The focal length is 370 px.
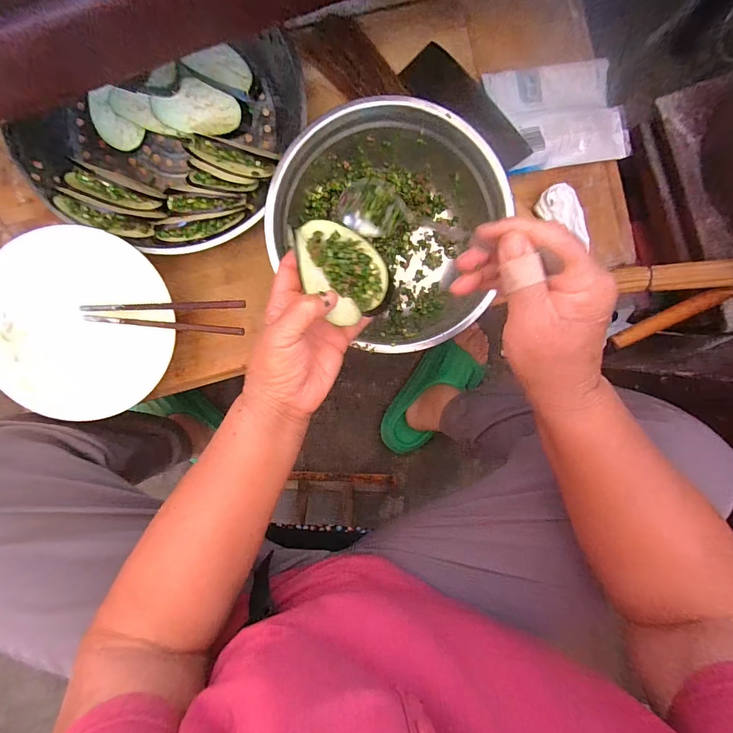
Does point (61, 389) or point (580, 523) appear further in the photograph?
point (61, 389)

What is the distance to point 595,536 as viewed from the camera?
0.28m

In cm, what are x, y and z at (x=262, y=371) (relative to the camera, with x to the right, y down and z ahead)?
(-8.1, 0.4, 28.6)

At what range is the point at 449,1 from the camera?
440 mm

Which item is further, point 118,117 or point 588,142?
point 588,142

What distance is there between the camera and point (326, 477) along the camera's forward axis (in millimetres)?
723

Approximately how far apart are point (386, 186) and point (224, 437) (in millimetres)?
227

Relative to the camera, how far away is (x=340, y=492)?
2.320 feet

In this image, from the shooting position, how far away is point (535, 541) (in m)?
0.36

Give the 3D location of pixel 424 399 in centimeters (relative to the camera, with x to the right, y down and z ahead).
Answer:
(10.4, 5.9, 65.6)

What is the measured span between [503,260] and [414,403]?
1.517 feet

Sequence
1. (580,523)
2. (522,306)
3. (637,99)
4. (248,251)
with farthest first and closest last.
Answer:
(637,99) → (248,251) → (580,523) → (522,306)

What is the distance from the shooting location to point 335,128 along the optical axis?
367 mm

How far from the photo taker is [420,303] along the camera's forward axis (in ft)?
1.47

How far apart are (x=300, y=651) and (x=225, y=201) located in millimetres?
415

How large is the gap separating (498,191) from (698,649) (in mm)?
393

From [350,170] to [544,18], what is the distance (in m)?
0.32

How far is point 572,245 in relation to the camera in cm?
21.8

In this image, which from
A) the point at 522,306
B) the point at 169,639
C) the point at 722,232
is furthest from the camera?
the point at 722,232

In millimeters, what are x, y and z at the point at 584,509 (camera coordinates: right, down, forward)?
(165, 109, 279)

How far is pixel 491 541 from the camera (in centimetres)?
38.6

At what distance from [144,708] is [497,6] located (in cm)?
74.2

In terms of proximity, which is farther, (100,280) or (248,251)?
(248,251)
